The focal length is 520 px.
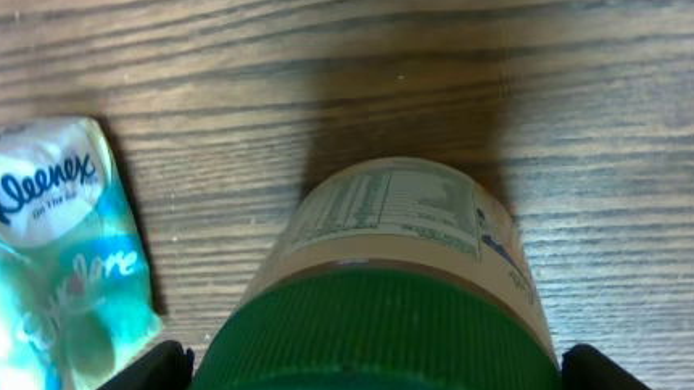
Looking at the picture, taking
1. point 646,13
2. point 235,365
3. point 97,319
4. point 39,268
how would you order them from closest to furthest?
point 235,365 < point 646,13 < point 39,268 < point 97,319

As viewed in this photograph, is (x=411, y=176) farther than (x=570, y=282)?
No

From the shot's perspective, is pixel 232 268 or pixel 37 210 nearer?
pixel 37 210

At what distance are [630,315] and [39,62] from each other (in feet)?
0.603

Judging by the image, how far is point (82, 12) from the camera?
14.5 centimetres

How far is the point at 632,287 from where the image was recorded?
0.464 feet

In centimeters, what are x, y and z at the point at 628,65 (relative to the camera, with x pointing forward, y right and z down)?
(11.9, 6.8, -3.1)

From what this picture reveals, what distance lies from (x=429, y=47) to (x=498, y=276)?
0.063 m

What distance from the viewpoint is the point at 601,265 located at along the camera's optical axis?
14.1 cm

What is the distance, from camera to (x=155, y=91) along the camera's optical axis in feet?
0.490

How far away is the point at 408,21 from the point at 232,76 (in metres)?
0.050

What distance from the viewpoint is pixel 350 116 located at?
0.459ft

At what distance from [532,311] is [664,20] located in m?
0.077

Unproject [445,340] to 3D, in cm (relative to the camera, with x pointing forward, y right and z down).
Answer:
(7.0, 1.3, 2.0)

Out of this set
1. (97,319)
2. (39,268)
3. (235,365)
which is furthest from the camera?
(97,319)

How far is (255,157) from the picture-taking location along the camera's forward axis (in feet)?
0.495

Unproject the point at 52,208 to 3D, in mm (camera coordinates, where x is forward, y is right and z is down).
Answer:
(137, -73, 3)

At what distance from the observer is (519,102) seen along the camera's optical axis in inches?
5.06

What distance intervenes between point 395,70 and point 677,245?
89 millimetres

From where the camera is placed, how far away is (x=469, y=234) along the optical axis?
0.100 metres

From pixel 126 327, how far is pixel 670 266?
160 mm

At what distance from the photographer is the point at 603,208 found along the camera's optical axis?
0.135 meters

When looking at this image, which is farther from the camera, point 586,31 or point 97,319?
point 97,319
